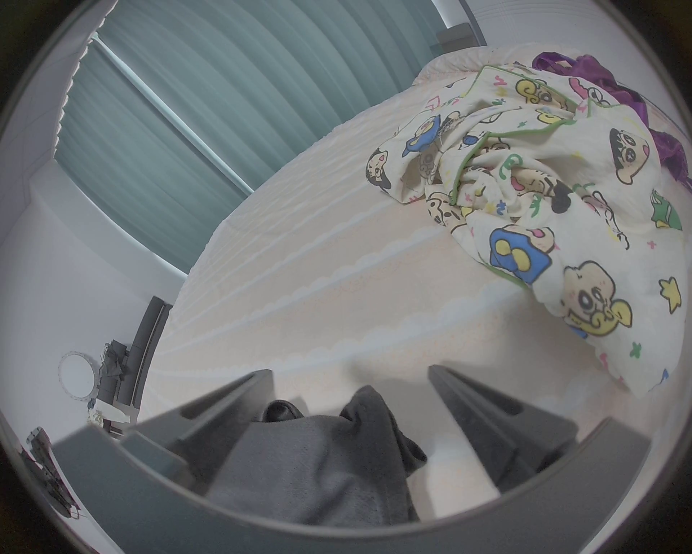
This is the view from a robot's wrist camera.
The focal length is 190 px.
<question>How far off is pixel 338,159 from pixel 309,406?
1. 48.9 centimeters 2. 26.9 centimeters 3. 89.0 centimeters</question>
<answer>1.</answer>
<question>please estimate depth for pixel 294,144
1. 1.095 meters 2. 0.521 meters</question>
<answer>1.</answer>
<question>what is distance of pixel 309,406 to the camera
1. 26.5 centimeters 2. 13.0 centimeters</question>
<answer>2.</answer>
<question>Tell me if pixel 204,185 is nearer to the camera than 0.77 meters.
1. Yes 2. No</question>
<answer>2.</answer>
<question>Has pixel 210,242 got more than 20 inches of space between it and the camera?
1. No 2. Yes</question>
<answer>2.</answer>
